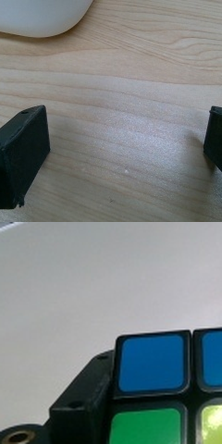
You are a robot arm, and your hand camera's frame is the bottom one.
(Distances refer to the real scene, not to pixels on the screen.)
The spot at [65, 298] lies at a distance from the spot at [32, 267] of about 3 cm.
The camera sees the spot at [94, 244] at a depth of 19 cm.
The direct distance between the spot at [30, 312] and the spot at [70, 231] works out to 5 cm.
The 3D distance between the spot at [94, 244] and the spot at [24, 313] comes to 5 cm.
